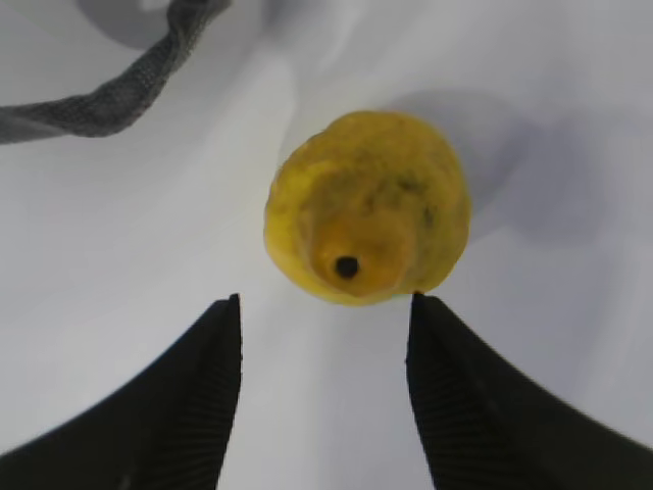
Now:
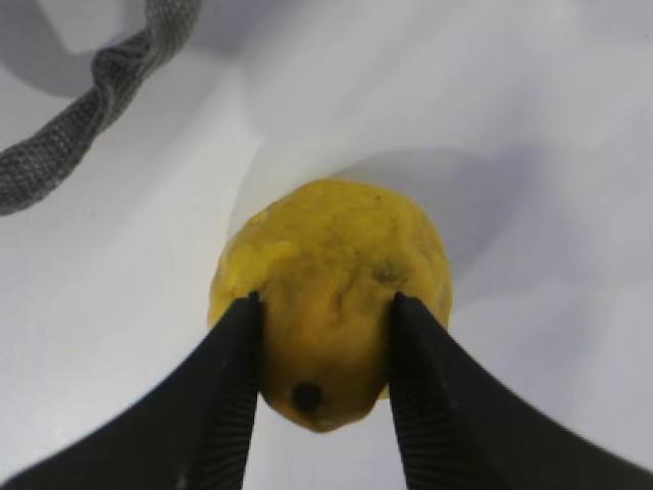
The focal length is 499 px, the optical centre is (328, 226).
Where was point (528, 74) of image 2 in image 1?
[535, 15]
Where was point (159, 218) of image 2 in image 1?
[218, 149]
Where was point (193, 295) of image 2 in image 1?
[247, 215]
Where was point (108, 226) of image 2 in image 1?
[178, 155]
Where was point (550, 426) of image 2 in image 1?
on the gripper
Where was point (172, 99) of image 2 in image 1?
[227, 47]
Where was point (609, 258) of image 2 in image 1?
[618, 185]
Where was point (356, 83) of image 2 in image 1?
[381, 28]
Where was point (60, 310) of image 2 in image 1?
[142, 226]
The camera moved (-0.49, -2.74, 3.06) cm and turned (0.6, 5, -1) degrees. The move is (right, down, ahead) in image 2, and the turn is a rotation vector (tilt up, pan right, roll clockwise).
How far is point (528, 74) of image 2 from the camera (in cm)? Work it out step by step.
Same point in image 1: (535, 15)
Lens distortion: small
With the camera's turn undone = (535, 15) rotated by (-0.6, -5, 1) degrees = (488, 31)
Shift in y = 31 - 74 = -43 px
Pixels from centre = 31 - 226 = -195 px
Depth = (focal length * move down - pixels from centre * move ahead) / shift = (499 * (-2.74) - (-195) * 3.06) / (-43) = (-1367.26 - (-596.7)) / (-43) = -770.56 / (-43) = 17.9 cm
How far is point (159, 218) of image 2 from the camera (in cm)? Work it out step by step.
Same point in image 1: (218, 149)
Lens distortion: small
With the camera's turn undone = (218, 149) rotated by (-0.6, -5, 1) degrees = (173, 150)
Shift in y = 150 - 218 = -68 px
Pixels from centre = 150 - 226 = -76 px
Depth = (focal length * move down - pixels from centre * move ahead) / shift = (499 * (-2.74) - (-76) * 3.06) / (-68) = (-1367.26 - (-232.56)) / (-68) = -1134.7 / (-68) = 16.7 cm
